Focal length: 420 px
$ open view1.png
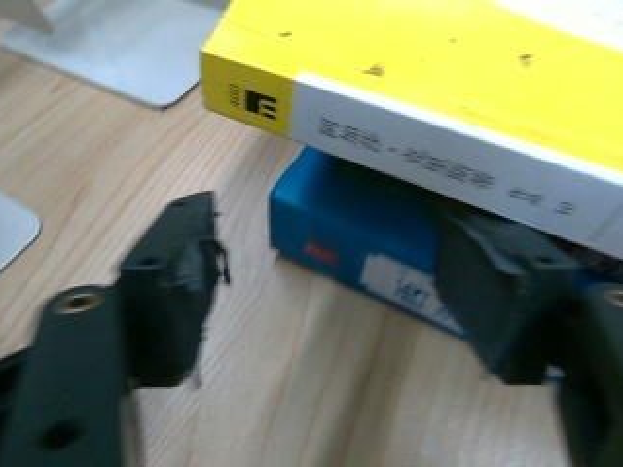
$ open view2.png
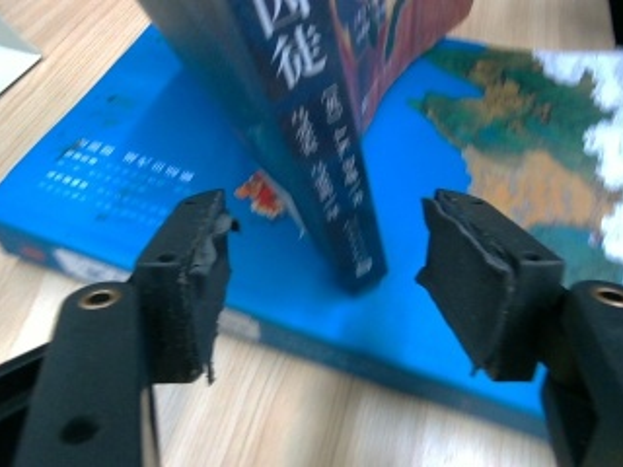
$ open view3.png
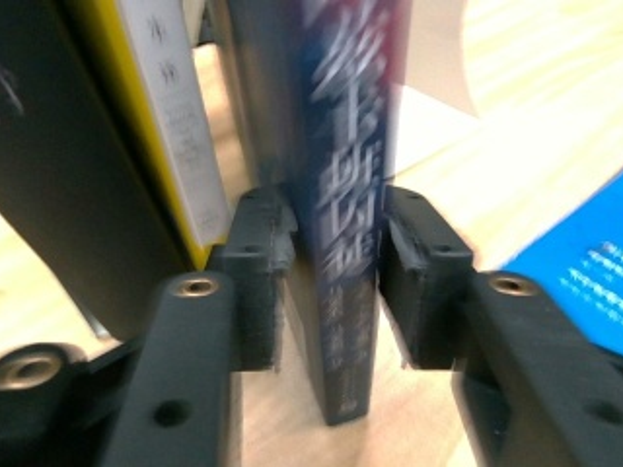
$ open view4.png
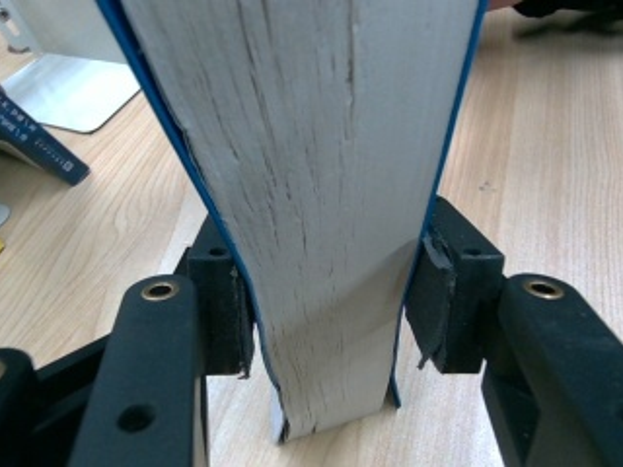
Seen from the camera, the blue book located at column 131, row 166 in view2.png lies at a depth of 17.1 centimeters.
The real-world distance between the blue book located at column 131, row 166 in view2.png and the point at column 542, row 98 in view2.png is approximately 18.0 centimeters.
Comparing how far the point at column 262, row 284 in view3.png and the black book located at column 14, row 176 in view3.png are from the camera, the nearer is the point at column 262, row 284 in view3.png.
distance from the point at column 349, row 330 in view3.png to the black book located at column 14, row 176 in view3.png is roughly 9.3 centimeters
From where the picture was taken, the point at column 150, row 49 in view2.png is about 21.0 centimeters away.
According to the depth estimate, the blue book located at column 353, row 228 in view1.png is 12.2 centimeters from the camera.
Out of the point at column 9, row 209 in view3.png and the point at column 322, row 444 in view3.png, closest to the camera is the point at column 9, row 209 in view3.png.
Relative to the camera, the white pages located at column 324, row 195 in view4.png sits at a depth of 7.3 centimeters.
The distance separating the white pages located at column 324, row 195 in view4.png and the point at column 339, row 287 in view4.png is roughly 2.5 centimeters.
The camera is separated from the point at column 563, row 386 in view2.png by 6.5 centimeters.
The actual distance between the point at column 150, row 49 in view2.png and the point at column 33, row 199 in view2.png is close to 9.7 centimeters.
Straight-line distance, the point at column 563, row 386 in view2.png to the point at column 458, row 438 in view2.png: 9.4 centimeters.
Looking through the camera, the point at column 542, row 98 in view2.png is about 19.0 centimeters away.
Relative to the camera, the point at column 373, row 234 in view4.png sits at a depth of 8.2 centimeters.
